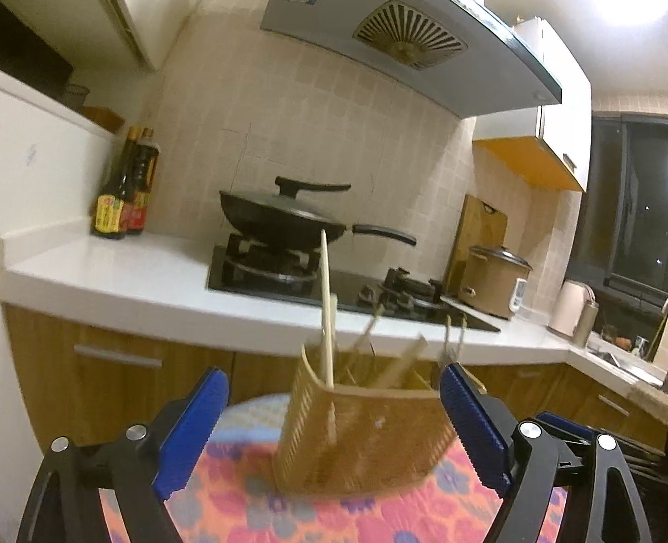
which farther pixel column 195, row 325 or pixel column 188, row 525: pixel column 195, row 325
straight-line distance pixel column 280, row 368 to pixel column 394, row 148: 91.3 cm
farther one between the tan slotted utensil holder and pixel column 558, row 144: pixel column 558, row 144
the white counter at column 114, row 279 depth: 35.5 cm
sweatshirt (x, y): no sweatshirt visible
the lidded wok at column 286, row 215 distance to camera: 57.0 cm
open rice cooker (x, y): not in frame
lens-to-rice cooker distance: 97.1 cm
